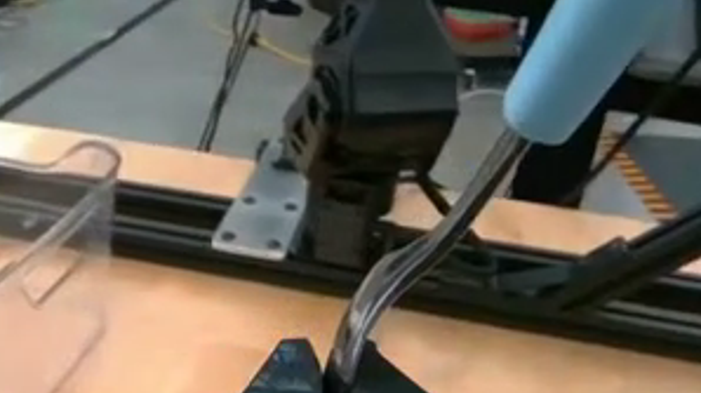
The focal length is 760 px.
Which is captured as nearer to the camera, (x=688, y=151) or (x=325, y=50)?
(x=325, y=50)

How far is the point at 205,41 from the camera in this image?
3.64 meters

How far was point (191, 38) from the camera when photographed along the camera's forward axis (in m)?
3.66

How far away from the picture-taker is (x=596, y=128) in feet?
2.63

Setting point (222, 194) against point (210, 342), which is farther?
point (222, 194)

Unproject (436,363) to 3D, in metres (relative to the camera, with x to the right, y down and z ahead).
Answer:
(0.048, 0.097, 0.450)

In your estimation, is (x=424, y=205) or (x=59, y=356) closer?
(x=59, y=356)

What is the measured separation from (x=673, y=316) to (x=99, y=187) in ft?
1.16

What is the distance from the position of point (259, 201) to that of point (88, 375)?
0.19 m

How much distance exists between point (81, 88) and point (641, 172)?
2.06 meters

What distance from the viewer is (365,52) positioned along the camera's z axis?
42.7cm

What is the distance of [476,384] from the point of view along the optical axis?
0.44 m

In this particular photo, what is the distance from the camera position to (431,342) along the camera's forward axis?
0.47 m

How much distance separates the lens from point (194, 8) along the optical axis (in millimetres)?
4137

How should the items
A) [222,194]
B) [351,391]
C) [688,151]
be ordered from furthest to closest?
[688,151] > [222,194] > [351,391]

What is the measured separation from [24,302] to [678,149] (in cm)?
281.0

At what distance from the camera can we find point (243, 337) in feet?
1.46

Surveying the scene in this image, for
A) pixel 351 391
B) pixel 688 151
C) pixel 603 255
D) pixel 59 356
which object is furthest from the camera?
pixel 688 151

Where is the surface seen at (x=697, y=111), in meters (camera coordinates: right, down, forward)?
(0.322, -0.078, 0.779)

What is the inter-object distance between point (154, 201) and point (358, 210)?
156mm

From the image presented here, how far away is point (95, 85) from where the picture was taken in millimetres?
2996

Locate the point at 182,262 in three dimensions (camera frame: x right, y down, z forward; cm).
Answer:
(-11.4, 4.4, 50.1)

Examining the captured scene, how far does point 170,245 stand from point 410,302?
161 mm
